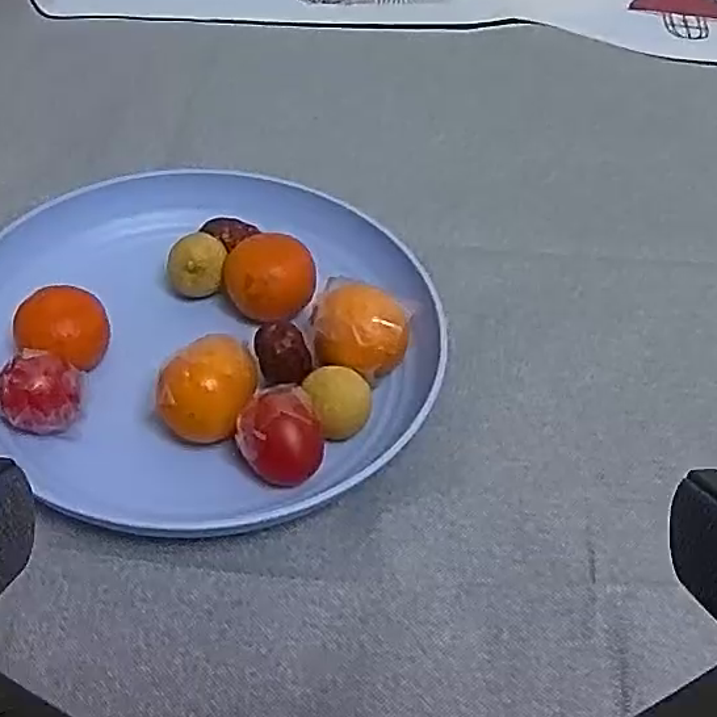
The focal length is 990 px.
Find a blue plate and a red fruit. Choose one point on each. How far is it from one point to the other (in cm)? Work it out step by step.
Blue plate: at (117, 472), depth ≈ 34.6 cm
Red fruit: at (279, 436), depth ≈ 33.7 cm
Difference across the image ≈ 6.2 cm
Depth difference = 34.6 − 33.7 = 0.9 cm
Straight-line distance = √(difference across the image² + depth difference²) = √(6.2² + 0.9²) = 6.3 cm
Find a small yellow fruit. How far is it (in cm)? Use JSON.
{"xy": [336, 394], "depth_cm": 36.0}
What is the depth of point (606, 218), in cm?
48.5
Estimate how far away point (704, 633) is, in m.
0.301
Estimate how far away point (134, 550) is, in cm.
32.2
